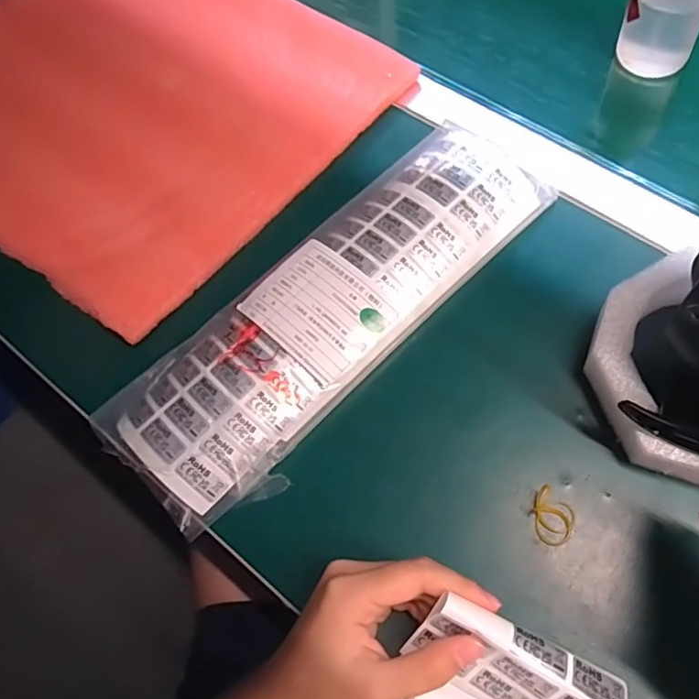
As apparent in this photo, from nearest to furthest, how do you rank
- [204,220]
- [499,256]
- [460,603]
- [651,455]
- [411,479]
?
[460,603] < [651,455] < [411,479] < [499,256] < [204,220]

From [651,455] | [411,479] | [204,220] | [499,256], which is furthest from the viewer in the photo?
[204,220]

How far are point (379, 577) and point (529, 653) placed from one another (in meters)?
0.079

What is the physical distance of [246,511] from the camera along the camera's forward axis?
0.342 meters

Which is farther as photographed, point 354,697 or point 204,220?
point 204,220

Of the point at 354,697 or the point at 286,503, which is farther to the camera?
the point at 286,503

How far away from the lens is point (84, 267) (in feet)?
1.478

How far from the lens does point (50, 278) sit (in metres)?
0.452

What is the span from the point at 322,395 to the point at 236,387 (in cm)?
5.5

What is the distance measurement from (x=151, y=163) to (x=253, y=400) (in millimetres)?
254

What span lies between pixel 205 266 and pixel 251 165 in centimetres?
9.6

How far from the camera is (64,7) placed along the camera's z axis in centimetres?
55.0

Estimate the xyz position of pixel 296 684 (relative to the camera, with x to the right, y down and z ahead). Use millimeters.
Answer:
(-25, 165, 252)

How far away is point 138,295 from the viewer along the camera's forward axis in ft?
1.351

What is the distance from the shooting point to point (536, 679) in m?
0.228

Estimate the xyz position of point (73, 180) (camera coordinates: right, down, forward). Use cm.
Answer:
(-22.8, -14.1, 50.2)

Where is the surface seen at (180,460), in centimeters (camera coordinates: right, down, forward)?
(-10.2, 7.0, 34.3)

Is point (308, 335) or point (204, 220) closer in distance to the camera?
point (308, 335)

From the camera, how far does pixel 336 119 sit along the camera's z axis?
1.567 feet

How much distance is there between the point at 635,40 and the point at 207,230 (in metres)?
0.388

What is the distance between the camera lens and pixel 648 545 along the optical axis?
28.5cm

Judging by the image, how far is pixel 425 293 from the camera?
370 millimetres

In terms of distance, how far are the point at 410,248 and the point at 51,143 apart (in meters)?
0.346
